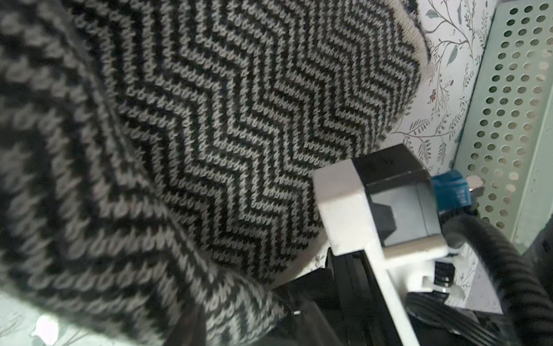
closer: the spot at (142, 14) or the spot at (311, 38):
The spot at (142, 14).
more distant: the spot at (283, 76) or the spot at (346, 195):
The spot at (283, 76).
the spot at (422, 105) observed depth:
32.4 cm.
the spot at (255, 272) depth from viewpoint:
20.2 cm.
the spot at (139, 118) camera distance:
13.8 cm.
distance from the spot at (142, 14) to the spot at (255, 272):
15.3 cm.
